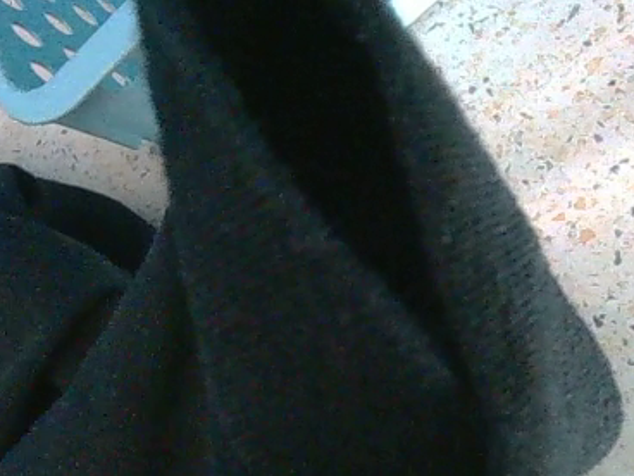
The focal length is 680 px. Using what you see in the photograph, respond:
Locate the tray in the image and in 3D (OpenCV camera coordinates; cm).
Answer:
(19, 25), at (-7.8, -5.6, 18.9)

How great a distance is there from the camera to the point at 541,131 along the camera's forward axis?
0.606 feet

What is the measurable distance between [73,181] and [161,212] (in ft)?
0.16

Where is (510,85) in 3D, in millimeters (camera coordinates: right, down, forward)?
(55, -43, 192)

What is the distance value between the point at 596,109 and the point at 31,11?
0.518 ft

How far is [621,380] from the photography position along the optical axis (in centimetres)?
16.2

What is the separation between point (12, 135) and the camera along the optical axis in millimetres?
294

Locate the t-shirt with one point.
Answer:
(347, 318)

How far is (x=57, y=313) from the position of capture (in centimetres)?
21.3

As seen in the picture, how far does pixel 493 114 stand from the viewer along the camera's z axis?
19.2 cm

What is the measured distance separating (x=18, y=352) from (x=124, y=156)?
8.2 centimetres

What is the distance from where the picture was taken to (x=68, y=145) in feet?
0.91

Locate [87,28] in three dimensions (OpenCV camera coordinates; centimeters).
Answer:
(-7.0, -6.4, 22.0)

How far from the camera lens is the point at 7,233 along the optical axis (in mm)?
233

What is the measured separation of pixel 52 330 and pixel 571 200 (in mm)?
157

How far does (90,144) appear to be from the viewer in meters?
0.27

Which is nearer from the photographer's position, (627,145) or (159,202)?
(627,145)

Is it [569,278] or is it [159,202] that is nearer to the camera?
[569,278]
